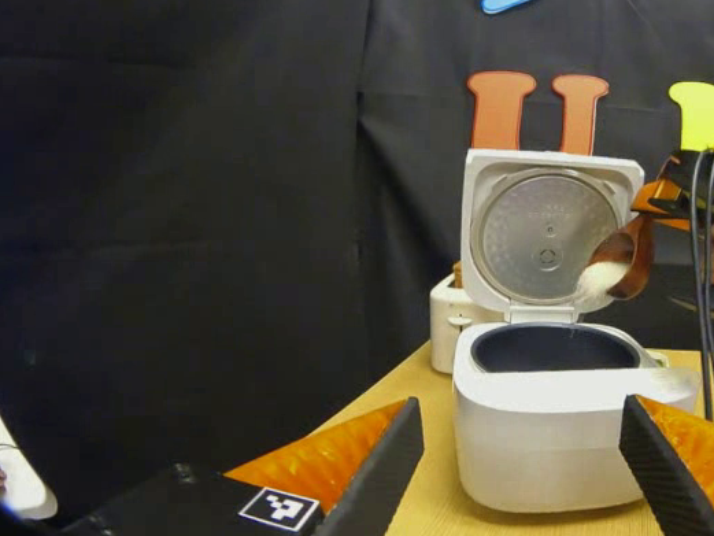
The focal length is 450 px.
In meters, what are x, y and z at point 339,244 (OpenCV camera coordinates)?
(-0.040, -0.056, 0.965)

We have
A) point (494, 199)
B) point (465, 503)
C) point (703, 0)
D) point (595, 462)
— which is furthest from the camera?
point (703, 0)

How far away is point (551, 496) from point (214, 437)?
27.36 inches

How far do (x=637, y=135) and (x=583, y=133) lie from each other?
0.120 meters

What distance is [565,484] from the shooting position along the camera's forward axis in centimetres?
31.2

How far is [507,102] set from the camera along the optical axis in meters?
0.836

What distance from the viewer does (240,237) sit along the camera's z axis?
80.7 cm

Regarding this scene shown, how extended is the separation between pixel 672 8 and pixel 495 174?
72.7 centimetres

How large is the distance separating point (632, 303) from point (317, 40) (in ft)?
3.023

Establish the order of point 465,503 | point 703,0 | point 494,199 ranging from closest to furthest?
point 465,503
point 494,199
point 703,0

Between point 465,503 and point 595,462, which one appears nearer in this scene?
point 595,462

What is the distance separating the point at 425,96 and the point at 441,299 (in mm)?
545

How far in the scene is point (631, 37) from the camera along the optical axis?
0.678 meters

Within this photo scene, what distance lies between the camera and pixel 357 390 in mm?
1051

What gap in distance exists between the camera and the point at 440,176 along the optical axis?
3.004ft

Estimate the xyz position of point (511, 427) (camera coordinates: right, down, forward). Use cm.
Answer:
(11.0, 14.6, 31.2)

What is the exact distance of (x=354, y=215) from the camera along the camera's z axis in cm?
98.3

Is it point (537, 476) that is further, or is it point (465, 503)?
point (465, 503)

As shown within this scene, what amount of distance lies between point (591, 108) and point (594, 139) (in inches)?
3.03

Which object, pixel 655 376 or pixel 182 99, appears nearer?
pixel 655 376

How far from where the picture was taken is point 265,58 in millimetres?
747

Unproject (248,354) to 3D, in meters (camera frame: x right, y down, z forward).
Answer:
(-0.228, 0.193, 0.852)

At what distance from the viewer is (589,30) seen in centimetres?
71.8
